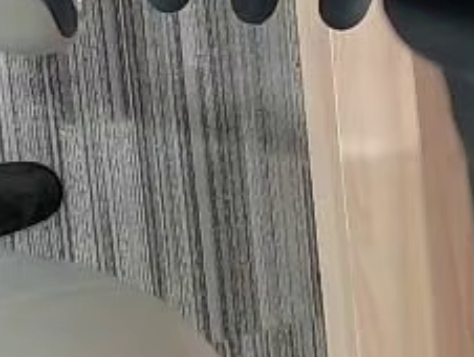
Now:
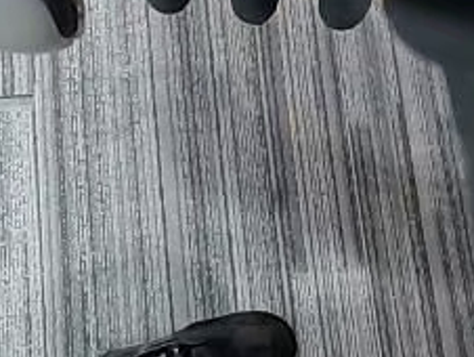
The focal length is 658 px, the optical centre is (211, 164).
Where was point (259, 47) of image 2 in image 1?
out of view
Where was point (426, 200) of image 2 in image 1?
[190, 55]
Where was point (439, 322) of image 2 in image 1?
[194, 167]
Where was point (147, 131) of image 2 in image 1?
out of view
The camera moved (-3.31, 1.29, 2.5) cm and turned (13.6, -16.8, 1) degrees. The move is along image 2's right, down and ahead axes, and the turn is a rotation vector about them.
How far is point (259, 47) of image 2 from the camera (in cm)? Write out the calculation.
Same point in image 1: out of view, so can't triangulate
Depth ≈ 66.7 cm
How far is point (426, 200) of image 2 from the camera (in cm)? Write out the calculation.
Same point in image 1: (190, 55)
Lens distortion: small
Without the rotation = (190, 55) rotated by (-13.6, 16.8, -1) degrees = (386, 211)
Parallax in x = 386 - 426 = -40 px
Pixels from centre = 386 - 211 = 175 px
Depth = (focal length * move right - pixels from centre * move ahead) / parallax = (658 * (-3.31) - 175 * 2.5) / (-40) = (-2177.98 - 437.5) / (-40) = -2615.48 / (-40) = 65.4 cm
